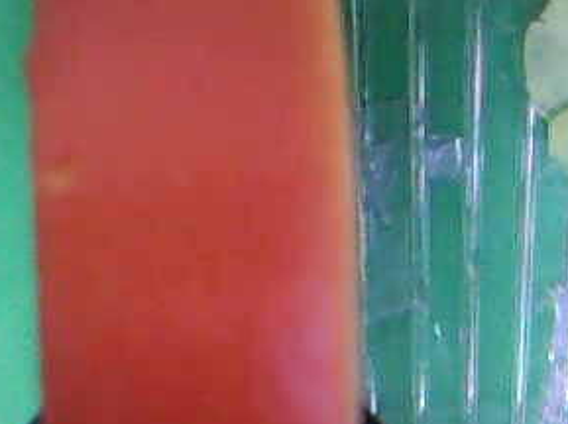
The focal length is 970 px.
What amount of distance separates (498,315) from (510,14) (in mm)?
67

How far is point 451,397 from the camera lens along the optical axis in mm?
227

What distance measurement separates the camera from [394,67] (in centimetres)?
19.3

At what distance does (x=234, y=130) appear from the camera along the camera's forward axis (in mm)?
56

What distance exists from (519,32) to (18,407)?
13.2 centimetres

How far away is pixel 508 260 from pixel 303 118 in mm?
164

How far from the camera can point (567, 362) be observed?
22.7cm

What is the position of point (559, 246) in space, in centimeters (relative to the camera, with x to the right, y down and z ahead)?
(5.8, 0.7, 21.4)

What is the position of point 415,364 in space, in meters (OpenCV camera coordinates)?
(0.029, 0.034, 0.222)

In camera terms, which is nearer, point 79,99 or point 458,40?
point 79,99

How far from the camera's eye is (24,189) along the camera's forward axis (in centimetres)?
19.3

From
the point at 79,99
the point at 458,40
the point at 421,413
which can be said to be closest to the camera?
the point at 79,99

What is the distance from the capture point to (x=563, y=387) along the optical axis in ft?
0.75

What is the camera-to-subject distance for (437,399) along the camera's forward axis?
22.7 centimetres

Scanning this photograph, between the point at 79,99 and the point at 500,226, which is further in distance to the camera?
the point at 500,226

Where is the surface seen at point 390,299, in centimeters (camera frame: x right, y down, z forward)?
(2.3, 1.9, 21.5)

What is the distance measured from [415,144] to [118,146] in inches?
5.93

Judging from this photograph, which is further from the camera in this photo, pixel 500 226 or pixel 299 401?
pixel 500 226

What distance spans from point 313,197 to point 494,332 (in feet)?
0.56

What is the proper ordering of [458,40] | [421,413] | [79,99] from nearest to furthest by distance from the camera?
[79,99] → [458,40] → [421,413]

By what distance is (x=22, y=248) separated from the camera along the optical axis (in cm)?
19.8

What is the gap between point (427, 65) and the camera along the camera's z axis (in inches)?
7.63
